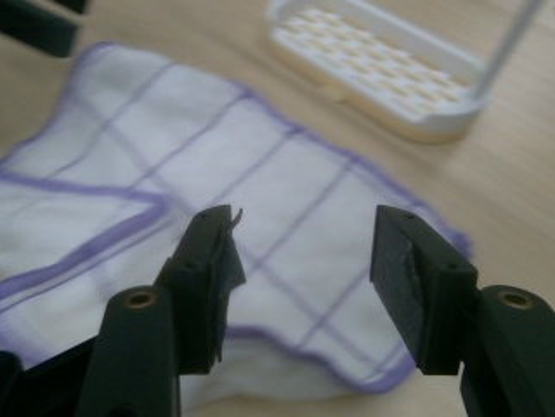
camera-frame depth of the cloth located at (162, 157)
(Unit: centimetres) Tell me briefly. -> The depth of the cloth located at (162, 157) is 23.7 cm.
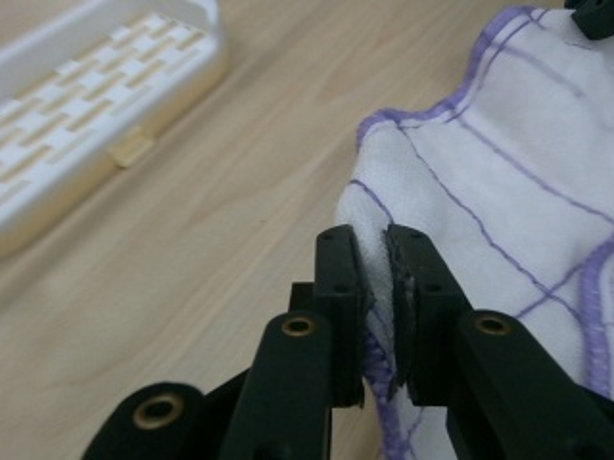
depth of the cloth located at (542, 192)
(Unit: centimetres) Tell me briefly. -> The depth of the cloth located at (542, 192) is 17.3 cm.
